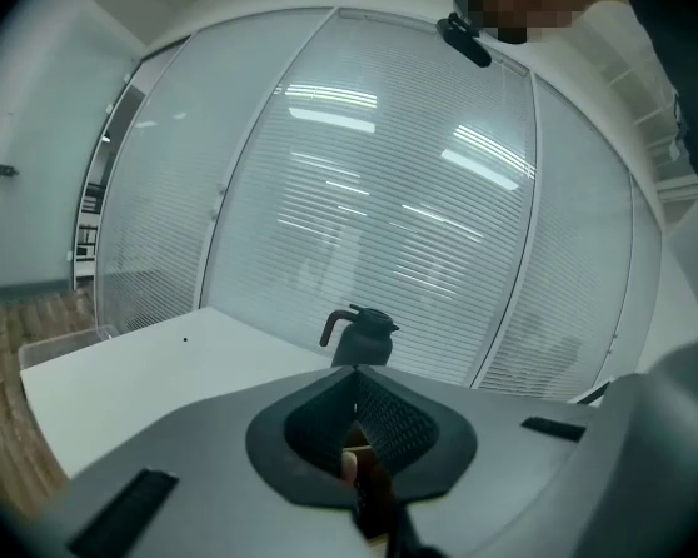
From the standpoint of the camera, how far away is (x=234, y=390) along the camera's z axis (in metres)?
0.343

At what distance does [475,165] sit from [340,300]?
0.676 metres

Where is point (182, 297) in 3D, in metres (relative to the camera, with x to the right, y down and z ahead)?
(-0.702, 0.083, 0.651)

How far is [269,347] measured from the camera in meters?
0.560

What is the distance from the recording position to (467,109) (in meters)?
0.493

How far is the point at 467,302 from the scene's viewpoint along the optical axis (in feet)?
1.924

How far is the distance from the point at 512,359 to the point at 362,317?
0.677 metres

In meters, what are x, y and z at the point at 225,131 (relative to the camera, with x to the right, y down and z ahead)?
(-0.504, -0.584, 0.562)

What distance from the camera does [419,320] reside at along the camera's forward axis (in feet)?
1.991

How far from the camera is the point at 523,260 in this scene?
1.725 feet

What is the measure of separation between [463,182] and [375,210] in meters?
0.328

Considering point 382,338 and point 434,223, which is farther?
point 434,223

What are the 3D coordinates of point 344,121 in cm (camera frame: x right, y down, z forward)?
(-2.0, -54.8, 53.9)

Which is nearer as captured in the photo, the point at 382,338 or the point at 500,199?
the point at 382,338

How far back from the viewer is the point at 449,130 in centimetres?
51.4

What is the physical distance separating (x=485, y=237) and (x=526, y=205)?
23.8cm

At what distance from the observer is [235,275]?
632mm

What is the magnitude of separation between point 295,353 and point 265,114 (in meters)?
0.885

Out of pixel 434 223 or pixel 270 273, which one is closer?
pixel 434 223

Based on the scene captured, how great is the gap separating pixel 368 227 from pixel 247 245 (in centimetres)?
42.5

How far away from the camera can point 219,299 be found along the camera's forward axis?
64.8 cm
